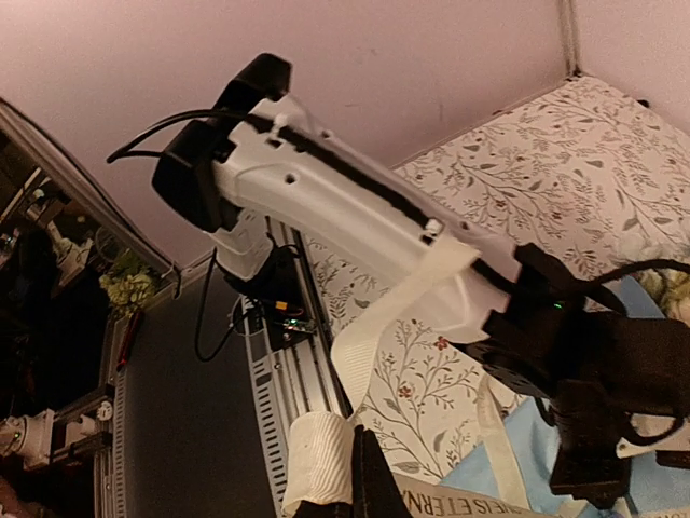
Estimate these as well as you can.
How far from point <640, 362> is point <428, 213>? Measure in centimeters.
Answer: Best guess: 15.3 cm.
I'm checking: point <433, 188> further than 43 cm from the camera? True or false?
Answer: True
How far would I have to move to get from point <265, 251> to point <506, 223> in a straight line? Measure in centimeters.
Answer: My estimate is 34.1 cm.
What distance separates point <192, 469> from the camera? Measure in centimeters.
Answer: Looks like 47.3 cm.
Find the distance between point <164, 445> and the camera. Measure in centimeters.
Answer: Point <164, 445> sits about 52.1 cm away.
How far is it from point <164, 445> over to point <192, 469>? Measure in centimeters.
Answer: It's about 8.8 cm.
